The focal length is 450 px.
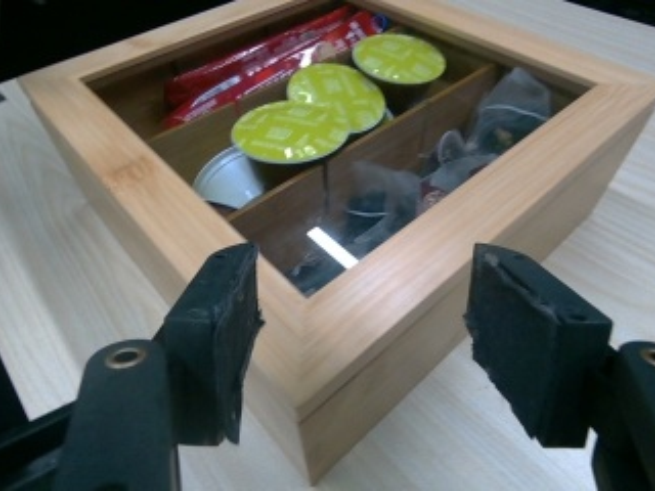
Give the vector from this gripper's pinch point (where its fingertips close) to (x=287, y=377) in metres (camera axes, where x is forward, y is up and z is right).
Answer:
(0.006, -0.029, -0.019)

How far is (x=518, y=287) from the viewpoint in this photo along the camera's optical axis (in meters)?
0.08

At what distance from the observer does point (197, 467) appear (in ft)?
0.61

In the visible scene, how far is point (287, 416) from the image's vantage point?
127mm

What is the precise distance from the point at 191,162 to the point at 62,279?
0.10 m

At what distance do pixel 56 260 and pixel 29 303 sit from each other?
3.0cm

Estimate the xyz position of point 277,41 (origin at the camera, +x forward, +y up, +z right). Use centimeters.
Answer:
(27.5, 12.6, -3.1)

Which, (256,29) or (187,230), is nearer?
(187,230)

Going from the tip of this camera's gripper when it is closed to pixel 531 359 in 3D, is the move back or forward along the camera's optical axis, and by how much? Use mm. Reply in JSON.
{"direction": "back", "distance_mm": 36}

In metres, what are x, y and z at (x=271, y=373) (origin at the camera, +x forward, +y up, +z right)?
(0.119, -0.034, -0.015)

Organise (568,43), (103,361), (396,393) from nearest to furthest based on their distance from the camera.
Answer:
(103,361) < (396,393) < (568,43)

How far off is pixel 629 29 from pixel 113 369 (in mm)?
555

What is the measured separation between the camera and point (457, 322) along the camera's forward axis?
7.40 inches

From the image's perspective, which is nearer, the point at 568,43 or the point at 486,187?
the point at 486,187

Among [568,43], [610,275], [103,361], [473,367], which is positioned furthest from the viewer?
[568,43]

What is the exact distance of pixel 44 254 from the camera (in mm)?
264

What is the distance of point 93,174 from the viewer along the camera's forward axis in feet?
0.60

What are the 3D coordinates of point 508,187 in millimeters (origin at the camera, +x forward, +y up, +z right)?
(166, 22, 68)

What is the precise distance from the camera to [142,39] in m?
0.25

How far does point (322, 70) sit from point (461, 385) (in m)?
0.18

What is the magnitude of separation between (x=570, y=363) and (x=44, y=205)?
0.32m

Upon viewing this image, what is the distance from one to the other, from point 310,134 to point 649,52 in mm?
394

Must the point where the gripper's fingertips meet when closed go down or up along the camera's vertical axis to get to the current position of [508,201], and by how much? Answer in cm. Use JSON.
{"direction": "up", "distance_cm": 2.2}

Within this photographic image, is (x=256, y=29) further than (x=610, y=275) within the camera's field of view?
Yes

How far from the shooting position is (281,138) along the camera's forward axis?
0.643 ft

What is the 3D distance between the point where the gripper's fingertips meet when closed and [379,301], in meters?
0.03

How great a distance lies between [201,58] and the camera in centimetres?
27.2
